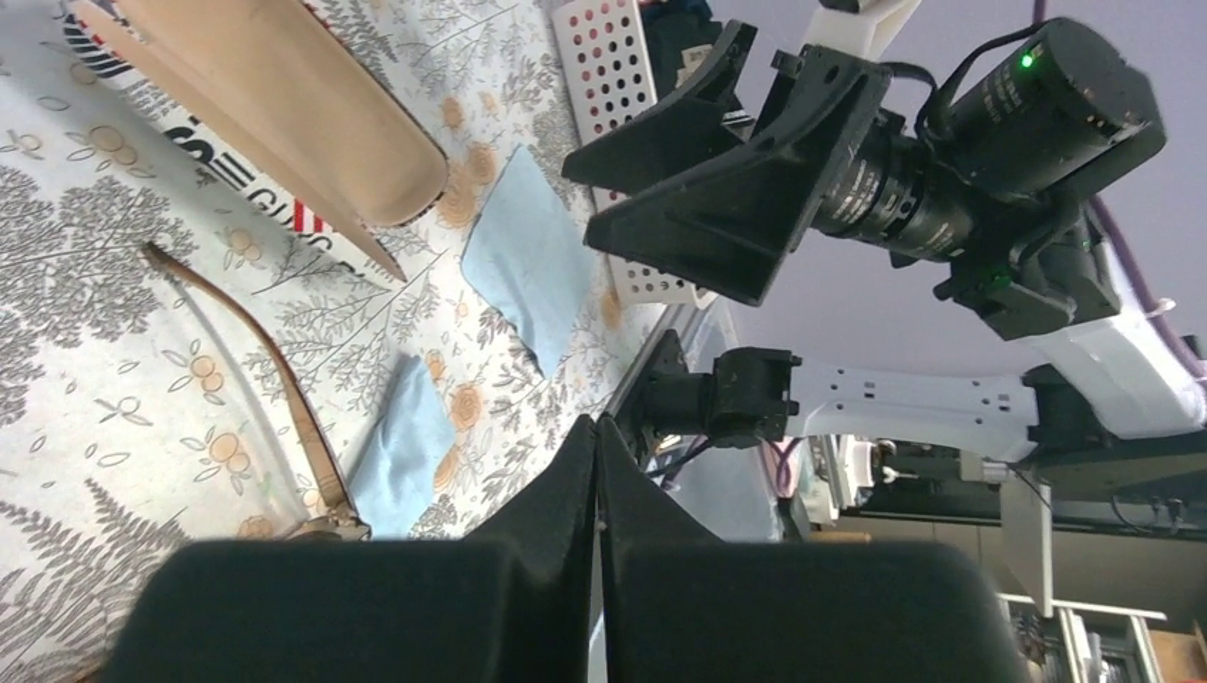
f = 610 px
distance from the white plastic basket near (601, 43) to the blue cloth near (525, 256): 19.9 cm
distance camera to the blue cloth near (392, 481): 33.3 cm
